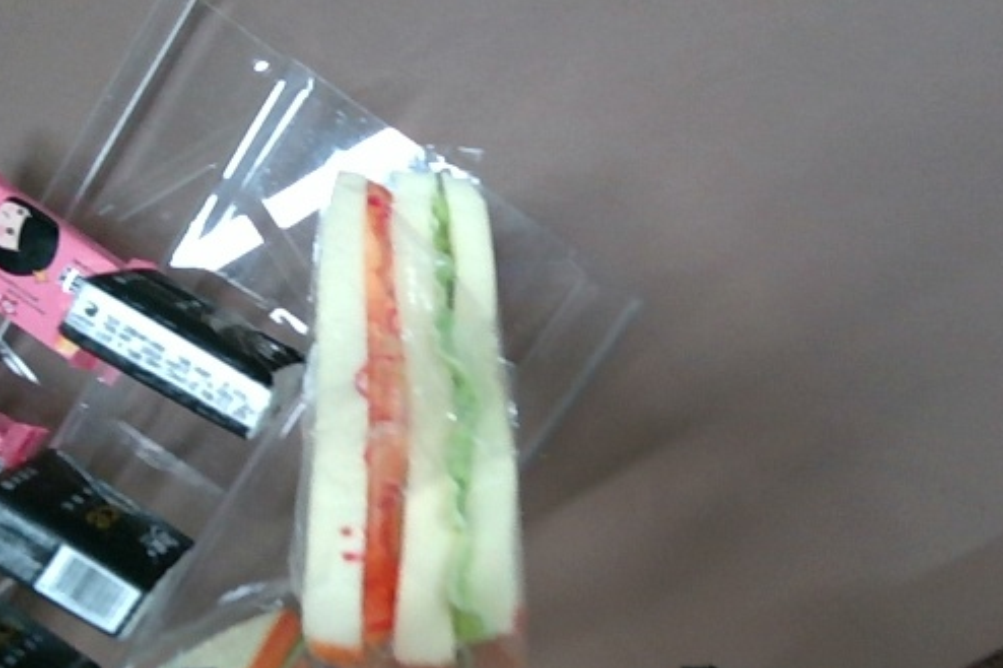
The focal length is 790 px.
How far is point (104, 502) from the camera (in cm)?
30.7
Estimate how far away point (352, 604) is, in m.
0.161
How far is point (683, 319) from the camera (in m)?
0.408
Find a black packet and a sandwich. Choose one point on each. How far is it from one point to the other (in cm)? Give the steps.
Black packet: at (43, 522), depth ≈ 28.0 cm
Sandwich: at (409, 587), depth ≈ 16.7 cm
Offset across the image ≈ 14.6 cm
Depth offset = 28.0 - 16.7 = 11.3 cm
Straight-line distance = √(offset across the image² + depth offset²) = √(14.6² + 11.3²) = 18.5 cm
